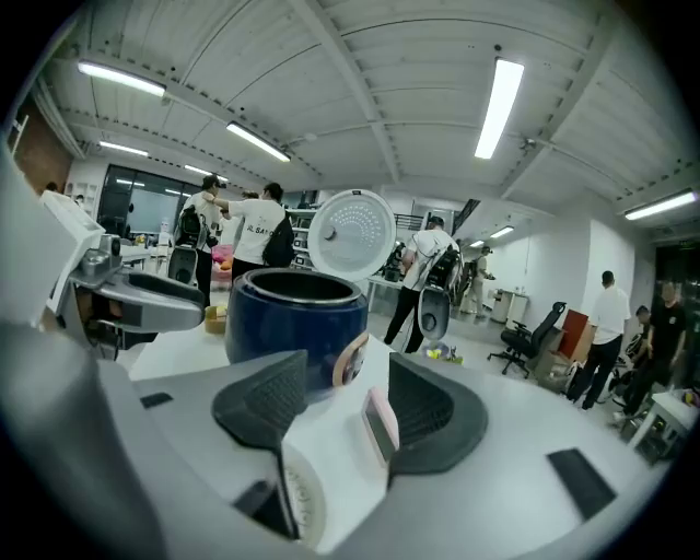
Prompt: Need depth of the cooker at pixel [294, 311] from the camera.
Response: 0.20 metres or so.

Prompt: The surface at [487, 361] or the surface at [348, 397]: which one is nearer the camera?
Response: The surface at [348, 397] is closest.

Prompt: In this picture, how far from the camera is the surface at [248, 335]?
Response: 0.20 metres, roughly.

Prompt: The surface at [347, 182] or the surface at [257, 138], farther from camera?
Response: Farther: the surface at [347, 182]

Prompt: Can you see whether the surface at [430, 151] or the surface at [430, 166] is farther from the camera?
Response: The surface at [430, 166] is more distant.

